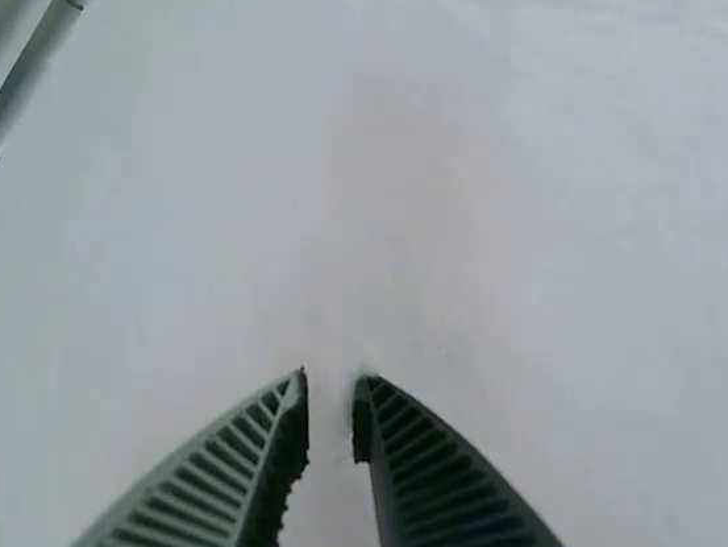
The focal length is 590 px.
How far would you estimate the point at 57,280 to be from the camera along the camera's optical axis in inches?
9.88

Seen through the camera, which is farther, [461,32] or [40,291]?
[40,291]

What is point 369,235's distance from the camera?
18.0cm

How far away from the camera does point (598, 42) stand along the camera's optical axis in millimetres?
163

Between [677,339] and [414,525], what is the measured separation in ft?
0.257

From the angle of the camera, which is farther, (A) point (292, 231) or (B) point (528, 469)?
(A) point (292, 231)

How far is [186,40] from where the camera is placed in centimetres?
25.5

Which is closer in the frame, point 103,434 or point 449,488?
point 449,488

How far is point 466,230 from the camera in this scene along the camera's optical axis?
0.542 ft

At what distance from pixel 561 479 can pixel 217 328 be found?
0.117 meters

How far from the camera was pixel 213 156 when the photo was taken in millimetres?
226

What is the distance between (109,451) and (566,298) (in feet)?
0.529

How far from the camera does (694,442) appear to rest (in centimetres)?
12.5

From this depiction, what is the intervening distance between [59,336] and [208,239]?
3.24 inches

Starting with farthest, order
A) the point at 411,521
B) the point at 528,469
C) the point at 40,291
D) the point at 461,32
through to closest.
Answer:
the point at 40,291, the point at 461,32, the point at 528,469, the point at 411,521

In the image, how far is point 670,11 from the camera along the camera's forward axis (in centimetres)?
15.6

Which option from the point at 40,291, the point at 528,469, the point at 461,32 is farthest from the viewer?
the point at 40,291

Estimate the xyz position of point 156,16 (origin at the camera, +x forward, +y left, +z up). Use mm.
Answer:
(272, 95, 118)

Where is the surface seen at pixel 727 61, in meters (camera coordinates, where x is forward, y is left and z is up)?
(0.146, -0.086, 0.050)

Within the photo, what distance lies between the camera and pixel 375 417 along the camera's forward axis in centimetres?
11.5

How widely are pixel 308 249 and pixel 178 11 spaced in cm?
14.7

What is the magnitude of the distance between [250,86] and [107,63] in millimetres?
100

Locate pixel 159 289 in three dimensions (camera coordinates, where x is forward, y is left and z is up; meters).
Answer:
(0.219, 0.076, -0.006)
